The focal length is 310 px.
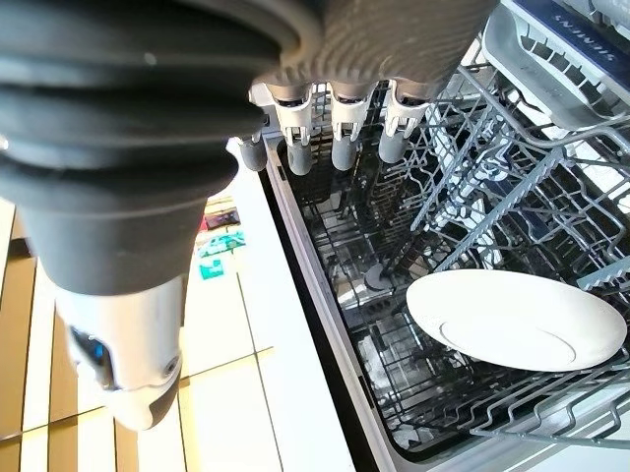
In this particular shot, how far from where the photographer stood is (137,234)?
53mm

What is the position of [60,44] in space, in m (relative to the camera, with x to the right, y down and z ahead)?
(-0.028, -0.024, 0.037)

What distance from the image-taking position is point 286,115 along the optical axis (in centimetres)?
15.4

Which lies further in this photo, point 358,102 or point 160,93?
point 358,102

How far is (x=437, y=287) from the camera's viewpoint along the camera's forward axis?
12.29 inches

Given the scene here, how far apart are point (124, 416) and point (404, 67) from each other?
0.401 ft

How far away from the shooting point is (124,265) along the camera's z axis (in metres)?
0.056

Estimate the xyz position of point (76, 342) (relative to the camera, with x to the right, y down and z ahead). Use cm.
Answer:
(-4.8, 2.0, 6.8)

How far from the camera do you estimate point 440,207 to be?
0.445m

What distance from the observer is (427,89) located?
9.8 centimetres

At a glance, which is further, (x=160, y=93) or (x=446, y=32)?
(x=446, y=32)

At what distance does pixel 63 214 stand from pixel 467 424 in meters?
0.408

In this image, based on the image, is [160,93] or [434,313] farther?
[434,313]

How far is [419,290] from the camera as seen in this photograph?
0.326m

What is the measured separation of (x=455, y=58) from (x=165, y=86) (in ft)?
0.244

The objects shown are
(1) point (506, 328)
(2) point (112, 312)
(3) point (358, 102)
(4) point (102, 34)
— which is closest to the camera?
(4) point (102, 34)

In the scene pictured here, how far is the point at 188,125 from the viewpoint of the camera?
1.94 inches

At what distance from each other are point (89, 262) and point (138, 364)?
0.035m

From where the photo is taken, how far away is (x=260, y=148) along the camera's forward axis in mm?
189

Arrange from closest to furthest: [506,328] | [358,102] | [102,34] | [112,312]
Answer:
1. [102,34]
2. [112,312]
3. [358,102]
4. [506,328]

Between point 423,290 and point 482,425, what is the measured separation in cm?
15.0

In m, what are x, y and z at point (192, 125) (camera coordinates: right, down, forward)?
(-0.017, -0.020, 0.050)

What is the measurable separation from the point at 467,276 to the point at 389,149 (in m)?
0.182
